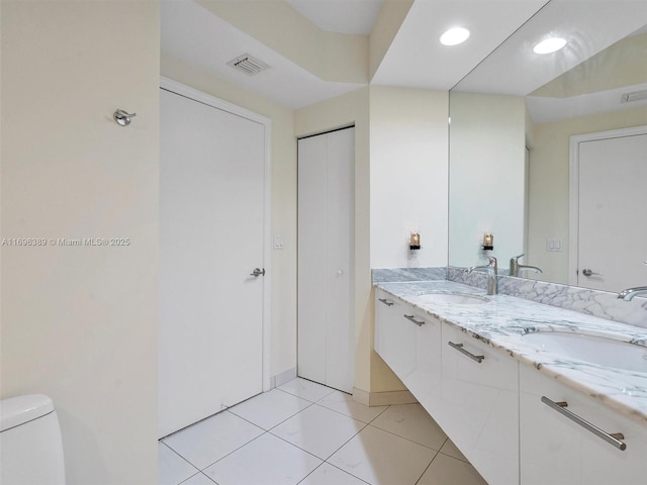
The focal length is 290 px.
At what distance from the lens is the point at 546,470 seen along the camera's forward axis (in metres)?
0.72

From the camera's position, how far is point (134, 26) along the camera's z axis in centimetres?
115

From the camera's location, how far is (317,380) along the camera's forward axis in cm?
242

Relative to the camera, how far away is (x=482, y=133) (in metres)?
2.02

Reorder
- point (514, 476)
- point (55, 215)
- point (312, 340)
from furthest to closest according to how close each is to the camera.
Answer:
point (312, 340) > point (55, 215) > point (514, 476)

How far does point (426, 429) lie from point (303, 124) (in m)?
2.37

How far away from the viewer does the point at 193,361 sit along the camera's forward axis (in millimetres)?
1875

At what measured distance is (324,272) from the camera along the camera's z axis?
7.83 feet

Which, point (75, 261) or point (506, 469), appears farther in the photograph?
point (75, 261)

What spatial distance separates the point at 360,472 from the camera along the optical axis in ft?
4.81

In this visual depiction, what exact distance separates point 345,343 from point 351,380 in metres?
0.28

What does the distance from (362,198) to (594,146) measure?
1226 mm

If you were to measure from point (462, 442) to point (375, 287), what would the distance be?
1079 mm

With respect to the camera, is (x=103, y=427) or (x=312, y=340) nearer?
(x=103, y=427)

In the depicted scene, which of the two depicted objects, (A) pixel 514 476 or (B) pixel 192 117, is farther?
(B) pixel 192 117

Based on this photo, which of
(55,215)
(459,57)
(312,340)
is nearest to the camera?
(55,215)

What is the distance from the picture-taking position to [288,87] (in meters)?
2.11

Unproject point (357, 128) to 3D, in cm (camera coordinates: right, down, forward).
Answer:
(25, -83, 213)

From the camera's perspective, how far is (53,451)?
0.86 m

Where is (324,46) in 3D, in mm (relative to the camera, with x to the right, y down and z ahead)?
(3, -1351, 2014)

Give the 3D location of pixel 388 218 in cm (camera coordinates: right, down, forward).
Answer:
(47, -17, 209)

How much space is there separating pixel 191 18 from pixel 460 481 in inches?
103

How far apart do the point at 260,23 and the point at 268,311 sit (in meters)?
1.89
